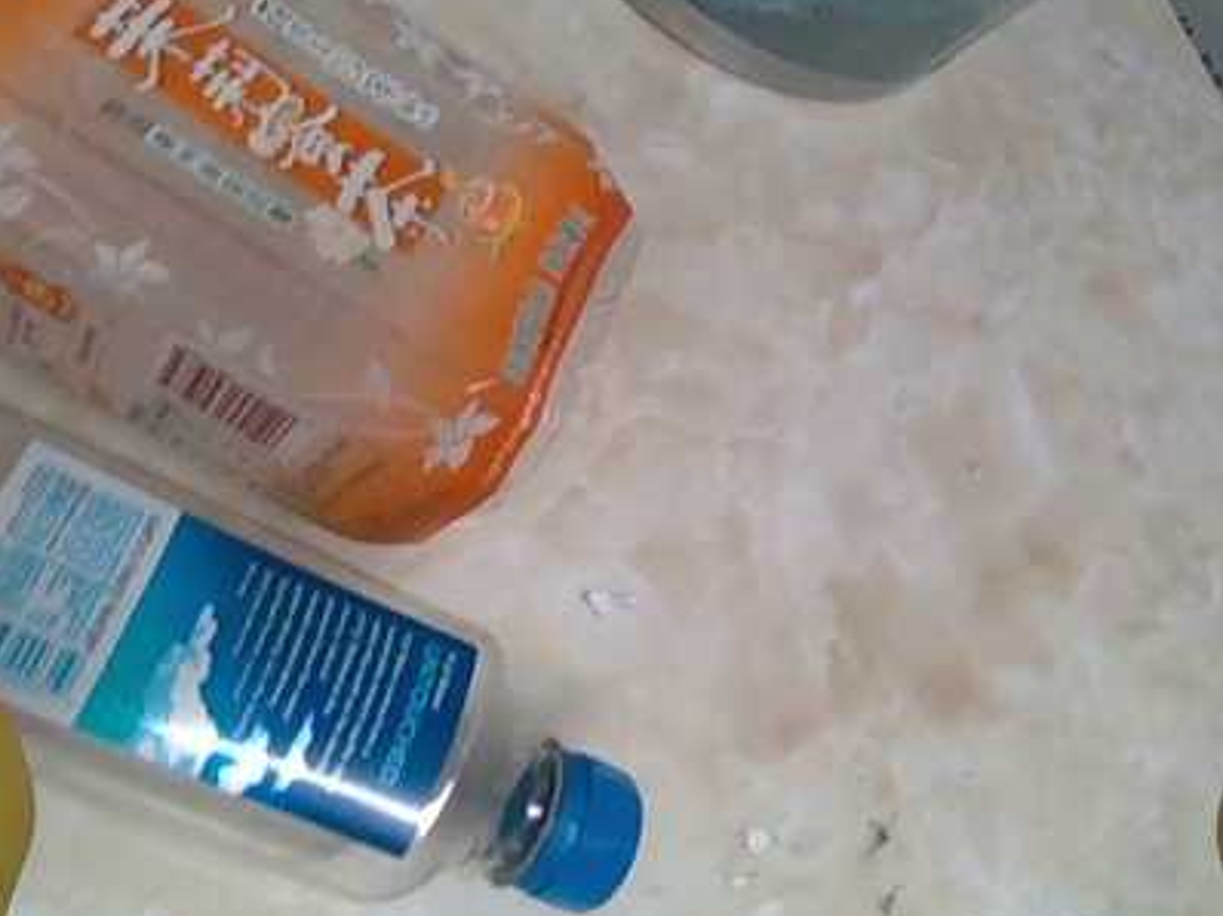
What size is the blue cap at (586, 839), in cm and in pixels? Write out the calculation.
Physical size ≈ 2.9 cm
Endpoints: (564, 907), (610, 767)
Size in pixels = √((610 - 564)² + (907 - 767)²) = 147 px
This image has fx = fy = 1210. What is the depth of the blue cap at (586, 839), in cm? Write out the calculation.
Depth = focal length · physical size / size in pixels = 1210 · 2.9 / 147 = 23.9 cm
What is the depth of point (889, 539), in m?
0.372
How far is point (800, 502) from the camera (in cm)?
36.0
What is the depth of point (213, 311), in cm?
21.9
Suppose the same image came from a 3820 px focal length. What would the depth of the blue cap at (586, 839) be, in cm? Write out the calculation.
Depth = focal length · physical size / size in pixels = 3820 · 2.9 / 147 = 75.4 cm
